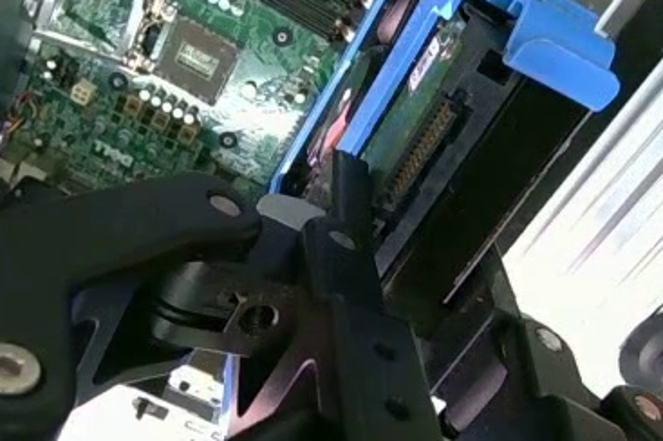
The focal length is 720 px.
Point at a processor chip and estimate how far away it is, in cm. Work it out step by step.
Location: (199, 58)
Opposite edges: (164, 44), (229, 76)
Span in the image = √((229 − 164)² + (76 − 44)²) = 72 px
True span ≈ 4.2 cm
Depth = focal length × true span / span in the image = 720 × 4.2 / 72 = 42.0 cm
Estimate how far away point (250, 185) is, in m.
0.47
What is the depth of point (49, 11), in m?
0.40
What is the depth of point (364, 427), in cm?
7.7
